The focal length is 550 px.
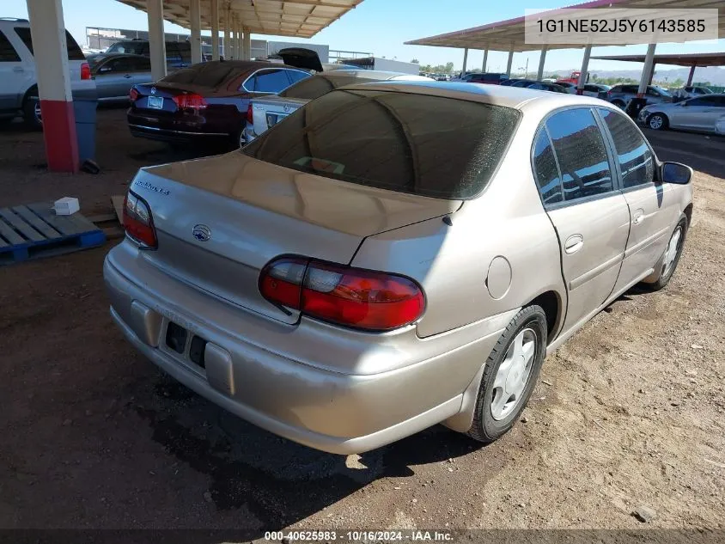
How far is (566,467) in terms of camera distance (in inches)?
101

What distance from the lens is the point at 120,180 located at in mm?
7245

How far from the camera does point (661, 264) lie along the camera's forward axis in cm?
445

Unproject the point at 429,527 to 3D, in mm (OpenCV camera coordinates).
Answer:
(269, 1017, 2176)

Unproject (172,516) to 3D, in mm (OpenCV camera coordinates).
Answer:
(-737, 945, 2116)

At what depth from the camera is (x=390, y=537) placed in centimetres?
211

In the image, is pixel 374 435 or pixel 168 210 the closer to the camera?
pixel 374 435

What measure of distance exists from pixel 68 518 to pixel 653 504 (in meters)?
2.41

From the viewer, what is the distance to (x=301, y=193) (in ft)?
7.34

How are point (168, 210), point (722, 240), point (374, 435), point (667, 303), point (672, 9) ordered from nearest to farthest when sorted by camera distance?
1. point (374, 435)
2. point (168, 210)
3. point (667, 303)
4. point (722, 240)
5. point (672, 9)

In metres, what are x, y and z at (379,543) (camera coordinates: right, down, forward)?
(0.06, 1.04, 2.08)

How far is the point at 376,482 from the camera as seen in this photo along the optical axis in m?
2.39

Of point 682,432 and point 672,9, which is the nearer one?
point 682,432

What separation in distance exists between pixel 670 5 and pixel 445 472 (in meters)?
21.0

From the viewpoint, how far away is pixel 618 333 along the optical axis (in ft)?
13.0

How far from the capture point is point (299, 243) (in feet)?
6.21

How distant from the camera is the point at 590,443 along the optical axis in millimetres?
2753

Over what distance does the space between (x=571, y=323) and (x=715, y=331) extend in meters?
1.91

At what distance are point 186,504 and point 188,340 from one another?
0.65 meters

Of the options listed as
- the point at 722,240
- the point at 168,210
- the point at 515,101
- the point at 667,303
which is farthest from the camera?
the point at 722,240

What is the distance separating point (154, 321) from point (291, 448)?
868 mm

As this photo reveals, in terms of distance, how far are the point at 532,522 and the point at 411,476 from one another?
530 millimetres

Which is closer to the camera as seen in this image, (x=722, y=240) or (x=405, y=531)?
(x=405, y=531)
